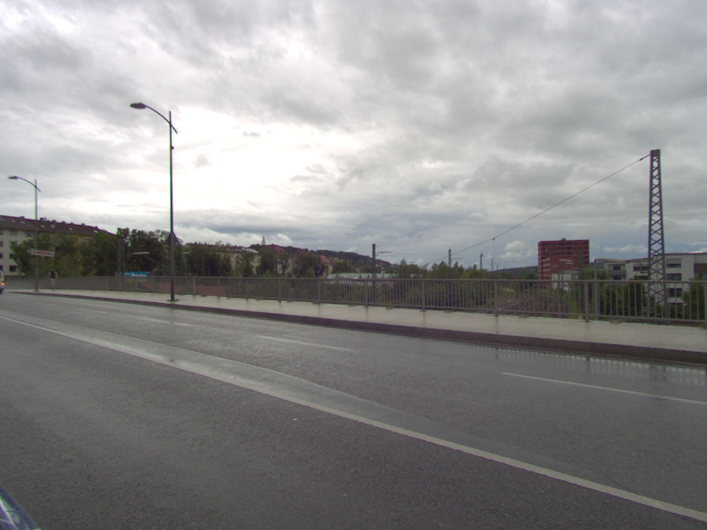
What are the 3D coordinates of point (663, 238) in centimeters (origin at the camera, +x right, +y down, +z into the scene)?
(1578, -131, 2329)

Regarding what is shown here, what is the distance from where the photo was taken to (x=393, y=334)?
11715 mm

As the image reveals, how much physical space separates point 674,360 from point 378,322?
6.63m

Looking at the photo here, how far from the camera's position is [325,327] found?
1319 centimetres

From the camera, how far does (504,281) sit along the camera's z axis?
1296cm

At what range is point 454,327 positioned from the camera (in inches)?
444

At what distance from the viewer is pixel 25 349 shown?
8941mm

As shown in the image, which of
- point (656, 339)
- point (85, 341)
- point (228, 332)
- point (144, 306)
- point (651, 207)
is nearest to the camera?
point (656, 339)

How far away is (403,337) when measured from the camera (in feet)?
37.5

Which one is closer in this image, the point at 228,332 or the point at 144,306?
the point at 228,332

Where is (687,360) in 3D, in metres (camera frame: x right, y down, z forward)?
(5.55, 1.54, 7.61)

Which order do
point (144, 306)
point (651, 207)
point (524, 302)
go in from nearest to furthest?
1. point (524, 302)
2. point (144, 306)
3. point (651, 207)

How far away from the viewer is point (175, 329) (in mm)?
12226

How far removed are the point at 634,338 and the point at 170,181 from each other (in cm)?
1947

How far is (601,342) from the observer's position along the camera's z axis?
856cm

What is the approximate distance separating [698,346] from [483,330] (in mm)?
4008

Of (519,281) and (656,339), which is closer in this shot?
(656,339)

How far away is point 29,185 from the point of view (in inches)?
1438

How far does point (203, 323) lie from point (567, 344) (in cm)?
987

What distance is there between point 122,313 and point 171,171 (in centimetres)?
718

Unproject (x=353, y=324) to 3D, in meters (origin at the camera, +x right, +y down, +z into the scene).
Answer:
(-0.01, 1.58, 12.79)

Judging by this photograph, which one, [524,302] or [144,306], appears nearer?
[524,302]

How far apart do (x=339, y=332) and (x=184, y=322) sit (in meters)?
5.33
